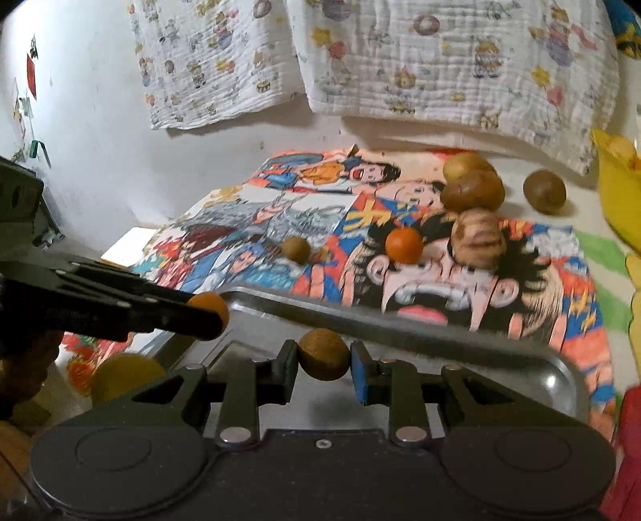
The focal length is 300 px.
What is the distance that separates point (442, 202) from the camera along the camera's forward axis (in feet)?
1.036

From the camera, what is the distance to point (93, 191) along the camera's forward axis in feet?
3.992

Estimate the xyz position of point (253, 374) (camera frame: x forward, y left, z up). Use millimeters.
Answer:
(89, 22, -31)

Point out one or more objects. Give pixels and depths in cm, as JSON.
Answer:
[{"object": "small brown round fruit", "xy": [323, 355], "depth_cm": 14.1}, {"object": "yellowish round fruit", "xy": [120, 377], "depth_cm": 15.0}]

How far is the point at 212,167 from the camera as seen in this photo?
0.683 m

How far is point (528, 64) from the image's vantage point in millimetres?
238

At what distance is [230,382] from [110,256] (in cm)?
122.6

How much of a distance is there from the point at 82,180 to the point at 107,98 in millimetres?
838

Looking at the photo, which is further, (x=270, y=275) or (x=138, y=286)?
(x=270, y=275)

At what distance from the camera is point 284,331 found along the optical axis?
22.7 cm

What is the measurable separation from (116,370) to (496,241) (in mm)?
291

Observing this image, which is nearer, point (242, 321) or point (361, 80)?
point (242, 321)

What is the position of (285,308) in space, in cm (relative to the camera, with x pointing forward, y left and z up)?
(23.7, 3.1, -2.5)

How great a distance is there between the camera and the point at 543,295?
0.199 m

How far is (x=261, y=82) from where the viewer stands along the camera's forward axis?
431 millimetres

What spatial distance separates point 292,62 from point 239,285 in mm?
393

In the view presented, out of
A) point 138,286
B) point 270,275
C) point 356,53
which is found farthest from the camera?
point 356,53

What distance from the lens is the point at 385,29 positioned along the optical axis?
0.985 feet
